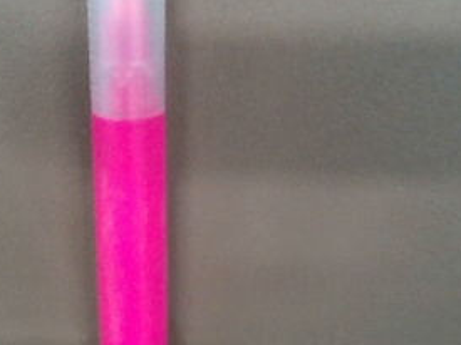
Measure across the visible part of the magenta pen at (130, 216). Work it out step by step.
True size ≈ 1.4 cm
Edge pixels: (96, 217), (164, 216)
Apparent size = √((164 − 96)² + (217 − 216)²) = 68 px
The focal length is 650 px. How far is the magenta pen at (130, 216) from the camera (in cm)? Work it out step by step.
Distance = focal length × true size ÷ apparent size = 650 × 1.4 ÷ 68 = 13.4 cm
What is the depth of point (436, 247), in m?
0.15
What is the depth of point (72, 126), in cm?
13.9
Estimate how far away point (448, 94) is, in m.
0.14
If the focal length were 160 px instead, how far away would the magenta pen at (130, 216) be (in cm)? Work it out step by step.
Distance = focal length × true size ÷ apparent size = 160 × 1.4 ÷ 68 = 3.3 cm
